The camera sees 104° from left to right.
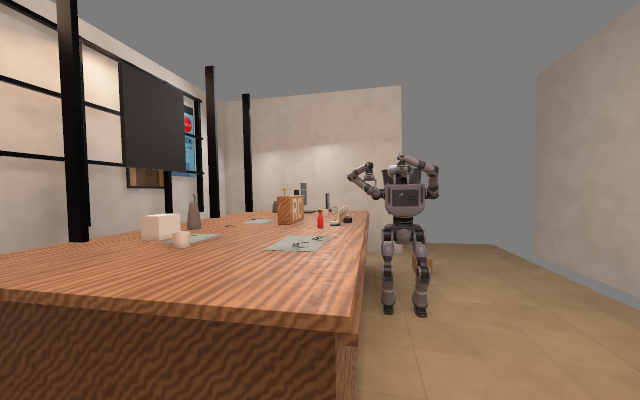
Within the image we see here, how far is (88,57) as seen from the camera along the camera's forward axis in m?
2.760

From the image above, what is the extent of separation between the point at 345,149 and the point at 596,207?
3.535 meters

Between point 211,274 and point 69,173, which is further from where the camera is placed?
point 69,173

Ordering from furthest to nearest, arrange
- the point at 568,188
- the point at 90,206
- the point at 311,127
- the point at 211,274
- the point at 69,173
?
the point at 311,127
the point at 568,188
the point at 90,206
the point at 69,173
the point at 211,274

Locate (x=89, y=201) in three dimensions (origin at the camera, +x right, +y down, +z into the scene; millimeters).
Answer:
(-2382, 15, 2617)

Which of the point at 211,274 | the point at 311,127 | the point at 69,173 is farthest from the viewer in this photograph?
the point at 311,127

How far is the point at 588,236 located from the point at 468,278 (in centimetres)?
161.4

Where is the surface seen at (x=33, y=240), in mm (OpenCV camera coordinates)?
(-2597, 367, 2295)

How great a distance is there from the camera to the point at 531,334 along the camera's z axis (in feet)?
6.622

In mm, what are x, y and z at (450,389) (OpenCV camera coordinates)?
(763, 1108, 1480)

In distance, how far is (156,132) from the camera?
5.930 feet

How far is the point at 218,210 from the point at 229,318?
276.3 centimetres

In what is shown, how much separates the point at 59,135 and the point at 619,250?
6.066 m

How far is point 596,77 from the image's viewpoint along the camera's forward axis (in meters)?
3.113

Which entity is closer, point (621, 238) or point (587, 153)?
point (621, 238)

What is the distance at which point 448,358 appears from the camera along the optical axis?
1.751 m

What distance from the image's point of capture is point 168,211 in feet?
12.006

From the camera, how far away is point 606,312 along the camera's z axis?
234.7 centimetres

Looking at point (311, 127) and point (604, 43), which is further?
point (311, 127)

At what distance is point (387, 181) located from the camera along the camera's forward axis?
8.100 feet

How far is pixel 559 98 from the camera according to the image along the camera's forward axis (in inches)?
146.75

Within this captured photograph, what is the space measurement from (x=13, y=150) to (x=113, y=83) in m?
1.299

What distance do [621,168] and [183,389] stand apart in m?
4.396
